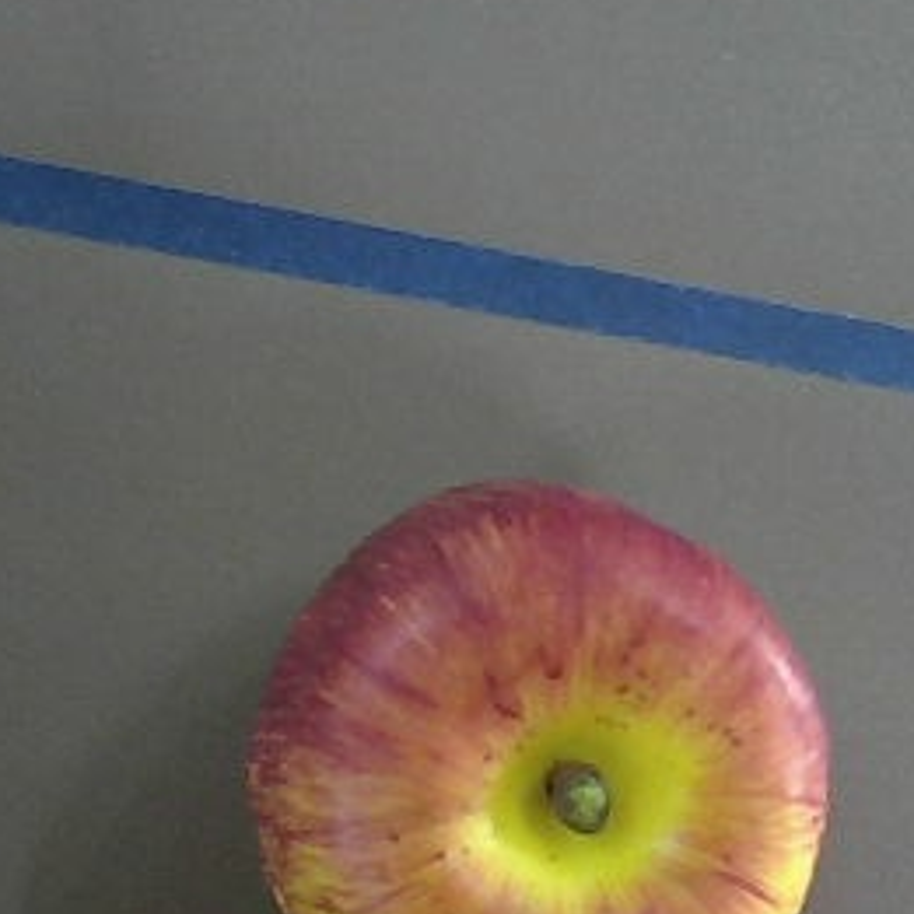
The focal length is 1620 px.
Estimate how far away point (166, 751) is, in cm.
23.3
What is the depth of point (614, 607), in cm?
18.7
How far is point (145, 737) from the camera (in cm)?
23.3
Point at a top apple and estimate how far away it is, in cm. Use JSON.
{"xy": [541, 740], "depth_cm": 18.7}
